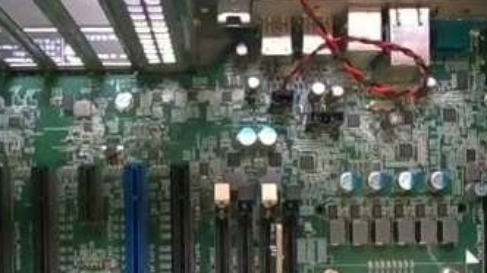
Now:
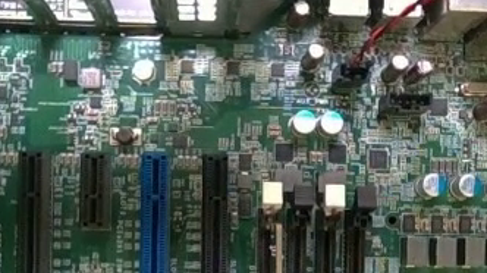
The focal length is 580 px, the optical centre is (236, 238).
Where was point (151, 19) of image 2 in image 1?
[128, 62]
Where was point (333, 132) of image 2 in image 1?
[270, 143]
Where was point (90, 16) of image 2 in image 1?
[80, 61]
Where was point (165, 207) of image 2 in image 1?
[142, 205]
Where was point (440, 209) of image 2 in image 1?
[357, 199]
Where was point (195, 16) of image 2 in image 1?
[160, 60]
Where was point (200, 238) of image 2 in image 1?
[170, 228]
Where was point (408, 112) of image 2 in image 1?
[328, 125]
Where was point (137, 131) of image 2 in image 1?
[120, 147]
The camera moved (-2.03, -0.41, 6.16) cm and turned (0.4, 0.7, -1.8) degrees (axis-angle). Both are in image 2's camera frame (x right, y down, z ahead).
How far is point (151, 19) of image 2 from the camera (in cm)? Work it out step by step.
Same point in image 1: (128, 62)
Lens distortion: small
With the camera's turn undone = (128, 62) rotated by (-0.4, -0.7, 1.8) degrees = (126, 63)
Parallax in y = 63 - 19 = 44 px
Pixels from centre = 63 - 238 = -175 px
Depth = (focal length * move down - pixels from centre * move ahead) / parallax = (580 * (-0.41) - (-175) * 6.16) / 44 = (-237.8 - (-1078)) / 44 = 840.2 / 44 = 19.1 cm
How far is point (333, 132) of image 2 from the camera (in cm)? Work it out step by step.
Same point in image 1: (270, 143)
Lens distortion: small
With the camera's turn undone = (270, 143) rotated by (-0.4, -0.7, 1.8) degrees = (266, 148)
Parallax in x = 266 - 333 = -67 px
Pixels from centre = 266 - 236 = 30 px
Depth = (focal length * move right - pixels from centre * move ahead) / parallax = (580 * (-2.03) - 30 * 6.16) / (-67) = (-1177.4 - 184.8) / (-67) = -1362.2 / (-67) = 20.3 cm
